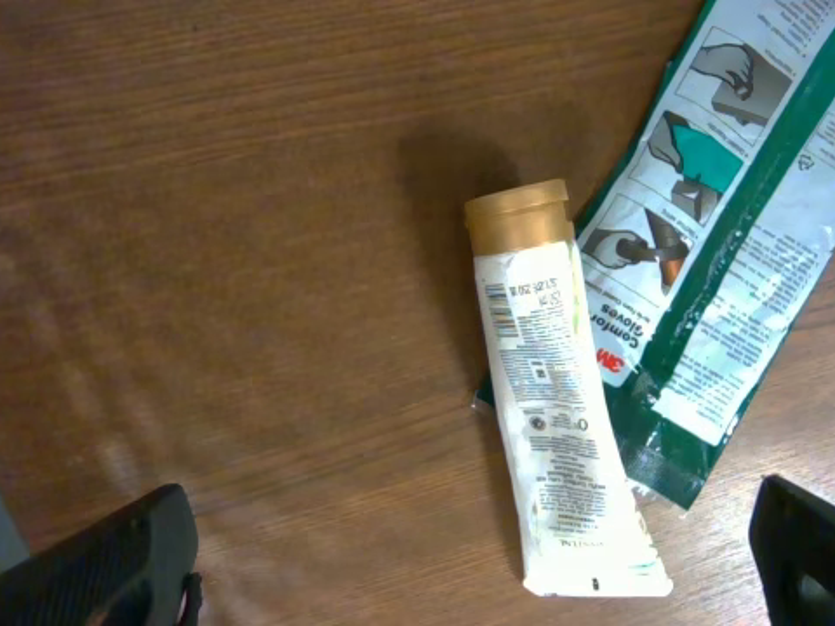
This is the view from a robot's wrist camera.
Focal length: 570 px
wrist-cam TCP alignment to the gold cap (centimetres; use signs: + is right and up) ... 1.8, 0.4
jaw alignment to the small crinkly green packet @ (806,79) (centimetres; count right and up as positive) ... 17.0, 5.4
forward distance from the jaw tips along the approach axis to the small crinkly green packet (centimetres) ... 24.2
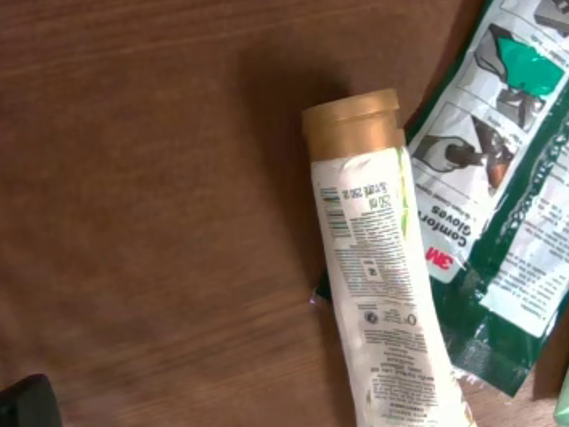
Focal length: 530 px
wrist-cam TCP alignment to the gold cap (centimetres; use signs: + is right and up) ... 1.3, 0.4
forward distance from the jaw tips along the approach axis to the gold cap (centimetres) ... 16.1
